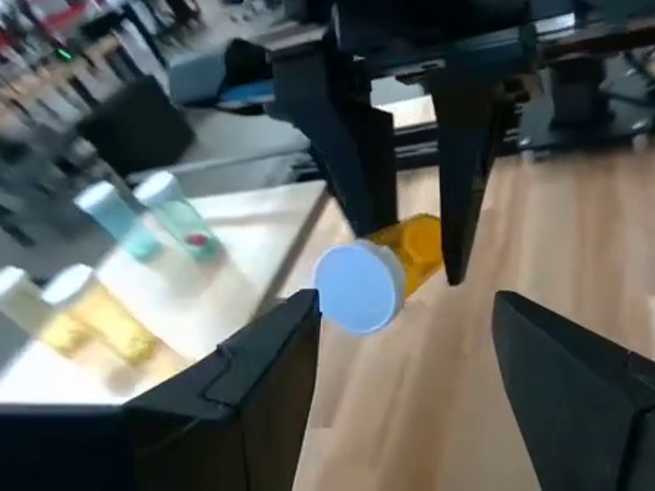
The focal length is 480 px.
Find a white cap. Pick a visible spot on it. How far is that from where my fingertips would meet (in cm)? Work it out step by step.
Where the fingertips would meet: pixel (416, 314), depth ≈ 11.0 cm
White cap: pixel (361, 279), depth ≈ 13.4 cm
Forward = object depth - fingertip depth = 13.4 - 11.0 = 2.4 cm
Right of the fingertips ≈ -1.3 cm
Down from the fingertips ≈ -0.6 cm
Straight-line distance = √(forward² + right² + down²) = √(2.4² + (-1.3)² + (-0.6)²) = 2.8 cm
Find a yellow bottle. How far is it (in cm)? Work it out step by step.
Location: (78, 295)
Edge pixels: (57, 275), (150, 355)
Apparent size = √((150 - 57)² + (355 - 275)²) = 123 px
True size ≈ 6.8 cm
Distance = focal length × true size / apparent size = 480 × 6.8 / 123 = 26.5 cm
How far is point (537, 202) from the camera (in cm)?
45.8
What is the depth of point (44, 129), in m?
3.408
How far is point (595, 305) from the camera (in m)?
0.353
